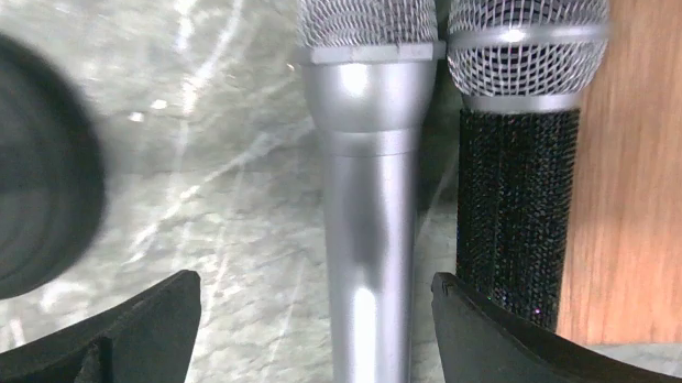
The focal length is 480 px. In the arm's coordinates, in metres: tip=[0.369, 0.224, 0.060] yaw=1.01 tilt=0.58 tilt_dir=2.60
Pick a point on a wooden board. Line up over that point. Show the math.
Wooden board: at (678, 272)
Going straight down, the gripper lands at: (320, 227)
Error right in the picture ≈ 0.149 m
Error up in the picture ≈ -0.016 m
Picture right, in the arm's axes = (cos(yaw), sin(yaw)) = (cos(1.01), sin(1.01)) = (0.532, 0.847)
Picture up, in the arm's axes = (-sin(yaw), cos(yaw)) = (-0.847, 0.532)
Move = error right * picture right + error up * picture up = 0.149 * (0.532, 0.847) + (-0.016) * (-0.847, 0.532) = (0.093, 0.118) m
Target = tip + move = (0.369, 0.224) + (0.093, 0.118) = (0.462, 0.342) m
Distance to move = sqrt(0.093^2 + 0.118^2) = 0.150 m
Already lined up (within 0.02 m)? 0.150 >= 0.02, so no
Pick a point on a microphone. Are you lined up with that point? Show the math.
Microphone: at (370, 51)
Going straight down, the gripper lands at: (320, 227)
Error right in the picture ≈ 0.017 m
Error up in the picture ≈ 0.069 m
Picture right, in the arm's axes = (cos(yaw), sin(yaw)) = (cos(1.01), sin(1.01)) = (0.532, 0.847)
Picture up, in the arm's axes = (-sin(yaw), cos(yaw)) = (-0.847, 0.532)
Move = error right * picture right + error up * picture up = 0.017 * (0.532, 0.847) + 0.069 * (-0.847, 0.532) = (-0.049, 0.051) m
Target = tip + move = (0.369, 0.224) + (-0.049, 0.051) = (0.320, 0.275) m
Distance to move = sqrt((-0.049)^2 + 0.051^2) = 0.071 m
Lined up (within 0.02 m)? 0.071 >= 0.02, so no
